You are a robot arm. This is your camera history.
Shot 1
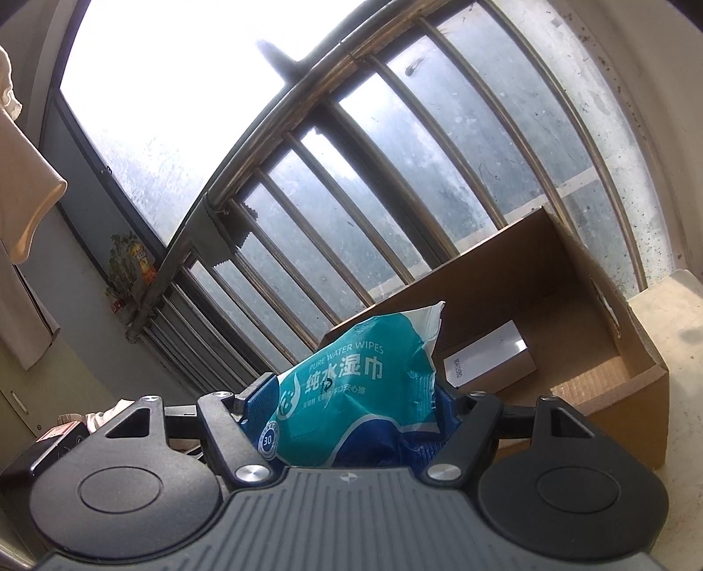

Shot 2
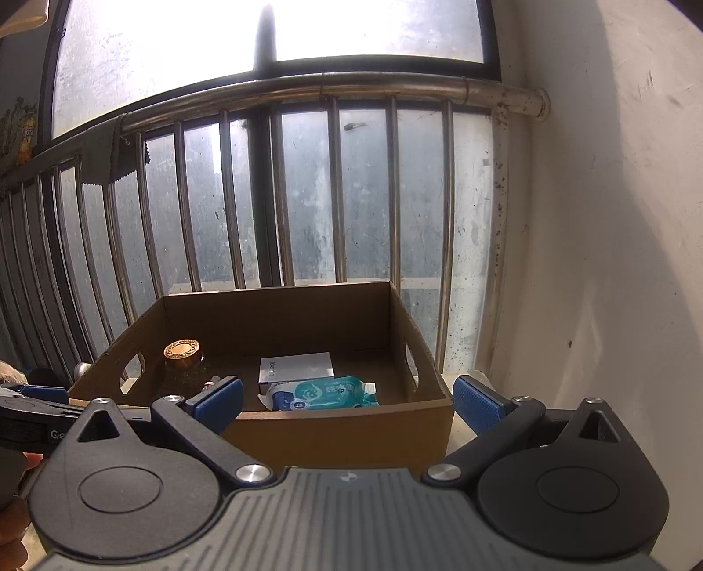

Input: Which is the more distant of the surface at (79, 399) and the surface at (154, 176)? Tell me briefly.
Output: The surface at (154, 176).
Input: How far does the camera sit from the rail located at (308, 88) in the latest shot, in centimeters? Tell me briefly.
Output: Somewhere near 54.6 centimeters.
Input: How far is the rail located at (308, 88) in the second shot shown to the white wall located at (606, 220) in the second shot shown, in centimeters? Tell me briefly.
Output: Roughly 60.4 centimeters in a straight line.
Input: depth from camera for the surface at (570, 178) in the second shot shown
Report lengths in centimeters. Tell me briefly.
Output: Its depth is about 51.0 centimeters.
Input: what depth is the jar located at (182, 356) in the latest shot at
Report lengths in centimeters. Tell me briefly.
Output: Estimated at 38.3 centimeters.
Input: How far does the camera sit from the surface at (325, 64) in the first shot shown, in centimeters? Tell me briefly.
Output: That's 48.4 centimeters.
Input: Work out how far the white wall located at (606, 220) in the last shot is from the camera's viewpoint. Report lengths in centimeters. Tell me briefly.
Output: I'd estimate 42.1 centimeters.
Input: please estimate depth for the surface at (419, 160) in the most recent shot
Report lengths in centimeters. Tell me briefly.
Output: 63.5 centimeters from the camera.
